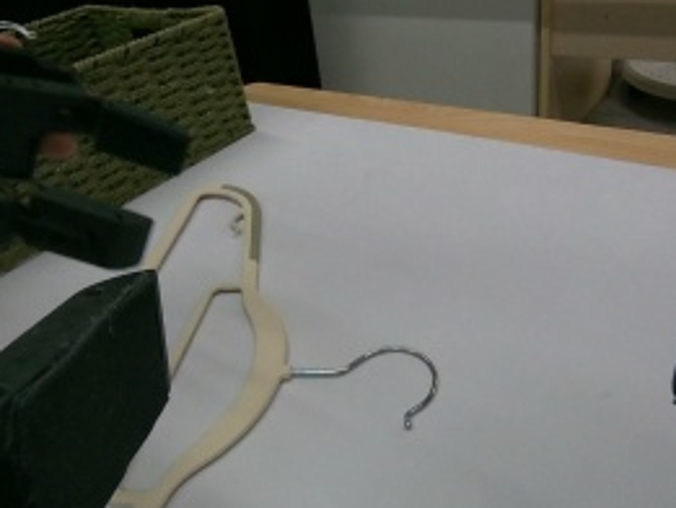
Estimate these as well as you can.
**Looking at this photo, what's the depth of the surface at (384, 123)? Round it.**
About 55cm.

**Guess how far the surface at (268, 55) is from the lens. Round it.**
Depth: 150cm.

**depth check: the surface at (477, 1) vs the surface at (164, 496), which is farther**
The surface at (477, 1) is further.

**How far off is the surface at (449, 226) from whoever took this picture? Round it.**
The surface at (449, 226) sits about 39cm away.

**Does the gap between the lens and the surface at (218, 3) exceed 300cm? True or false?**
false

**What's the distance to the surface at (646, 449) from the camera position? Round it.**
Estimated at 23cm.

